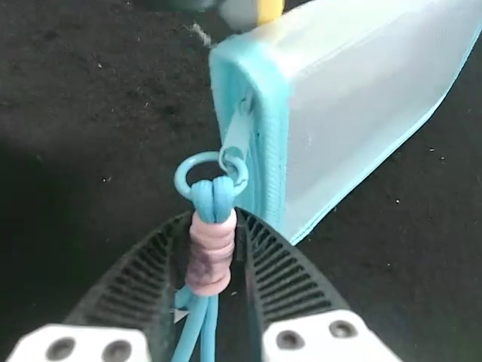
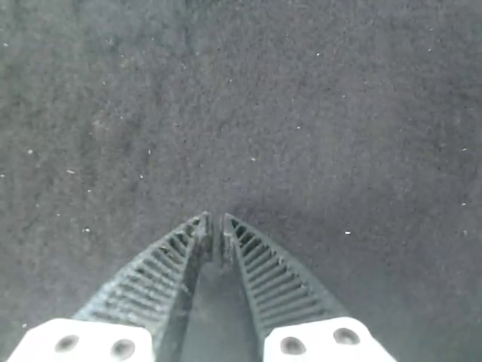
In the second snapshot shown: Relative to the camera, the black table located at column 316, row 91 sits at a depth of 14.0 cm.
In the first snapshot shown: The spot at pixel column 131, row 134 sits 20.0 cm from the camera.
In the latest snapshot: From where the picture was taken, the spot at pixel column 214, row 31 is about 14.1 cm away.
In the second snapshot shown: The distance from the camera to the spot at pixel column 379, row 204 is 13.9 cm.
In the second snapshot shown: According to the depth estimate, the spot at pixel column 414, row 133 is 14.0 cm from the camera.
